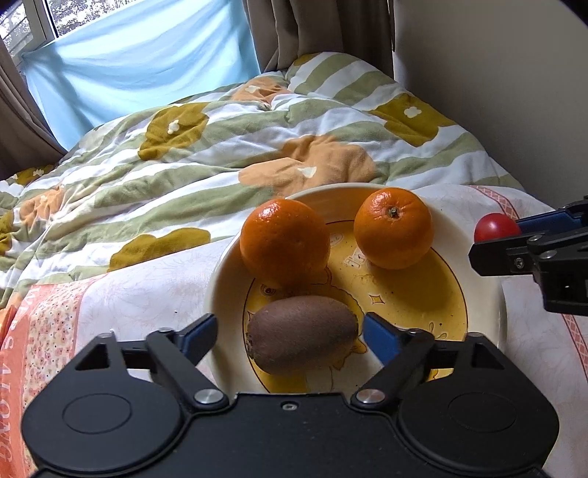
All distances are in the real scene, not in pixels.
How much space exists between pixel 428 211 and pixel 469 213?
9.3cm

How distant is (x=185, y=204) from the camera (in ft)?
1.787

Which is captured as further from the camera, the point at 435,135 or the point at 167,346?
the point at 435,135

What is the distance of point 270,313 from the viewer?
0.508 feet

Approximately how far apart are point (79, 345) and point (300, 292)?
0.734ft

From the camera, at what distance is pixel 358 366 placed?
163mm

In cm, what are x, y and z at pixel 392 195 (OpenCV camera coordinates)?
(7.1, -4.2, 17.9)

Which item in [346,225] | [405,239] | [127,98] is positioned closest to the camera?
[405,239]

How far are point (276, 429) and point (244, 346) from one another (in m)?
0.130

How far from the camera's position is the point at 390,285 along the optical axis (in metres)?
0.191

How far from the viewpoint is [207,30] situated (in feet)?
2.953

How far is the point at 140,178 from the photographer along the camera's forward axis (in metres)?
0.631

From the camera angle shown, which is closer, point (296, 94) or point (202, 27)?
point (296, 94)

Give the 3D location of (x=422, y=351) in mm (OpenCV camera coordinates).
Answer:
(46, 33, 83)

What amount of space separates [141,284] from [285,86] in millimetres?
942

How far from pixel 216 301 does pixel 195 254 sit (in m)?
0.099

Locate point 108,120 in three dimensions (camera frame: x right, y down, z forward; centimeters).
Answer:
(-93.8, -69.7, 106.2)

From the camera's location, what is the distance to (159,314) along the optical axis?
211 millimetres

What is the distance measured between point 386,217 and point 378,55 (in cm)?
123.4

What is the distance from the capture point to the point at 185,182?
0.610m

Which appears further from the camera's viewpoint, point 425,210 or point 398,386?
point 425,210

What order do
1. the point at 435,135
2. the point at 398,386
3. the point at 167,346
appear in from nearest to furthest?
1. the point at 398,386
2. the point at 167,346
3. the point at 435,135

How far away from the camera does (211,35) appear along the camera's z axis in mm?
928
